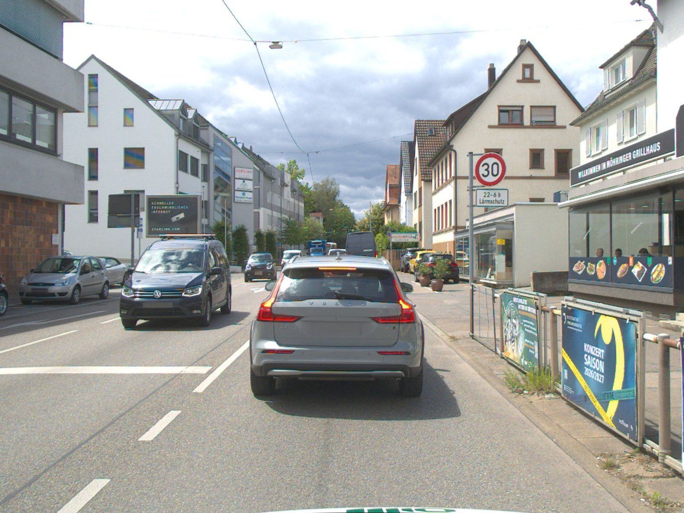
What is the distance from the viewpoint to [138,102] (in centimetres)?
5527

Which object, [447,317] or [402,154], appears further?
[402,154]

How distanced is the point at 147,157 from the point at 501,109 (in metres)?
28.5

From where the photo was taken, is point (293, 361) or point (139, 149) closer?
point (293, 361)

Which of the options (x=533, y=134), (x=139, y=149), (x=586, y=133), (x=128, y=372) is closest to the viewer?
(x=128, y=372)

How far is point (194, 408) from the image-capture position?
6872mm

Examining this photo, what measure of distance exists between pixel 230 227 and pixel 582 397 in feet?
169

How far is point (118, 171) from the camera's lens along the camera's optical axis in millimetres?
55359

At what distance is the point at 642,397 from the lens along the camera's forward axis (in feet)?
16.9

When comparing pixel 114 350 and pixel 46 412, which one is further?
pixel 114 350

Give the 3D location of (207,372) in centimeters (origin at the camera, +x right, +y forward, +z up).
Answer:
(-172, 896, -143)

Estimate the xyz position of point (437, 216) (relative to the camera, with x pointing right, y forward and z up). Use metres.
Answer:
(6.83, 49.32, 2.74)

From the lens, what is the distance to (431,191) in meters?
57.5

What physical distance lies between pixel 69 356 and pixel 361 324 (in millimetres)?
5806

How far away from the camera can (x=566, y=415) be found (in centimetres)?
646

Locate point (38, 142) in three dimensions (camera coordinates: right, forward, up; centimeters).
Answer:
(-1156, 2666, 415)

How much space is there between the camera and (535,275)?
76.8 ft

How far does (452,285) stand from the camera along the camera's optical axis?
3083 cm

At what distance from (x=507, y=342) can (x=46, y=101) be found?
22920 millimetres

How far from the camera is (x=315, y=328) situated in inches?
251

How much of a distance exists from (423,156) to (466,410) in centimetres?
5341

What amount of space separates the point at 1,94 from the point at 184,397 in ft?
72.2

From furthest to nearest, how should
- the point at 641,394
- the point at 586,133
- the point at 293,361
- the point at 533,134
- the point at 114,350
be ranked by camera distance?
the point at 533,134 → the point at 586,133 → the point at 114,350 → the point at 293,361 → the point at 641,394
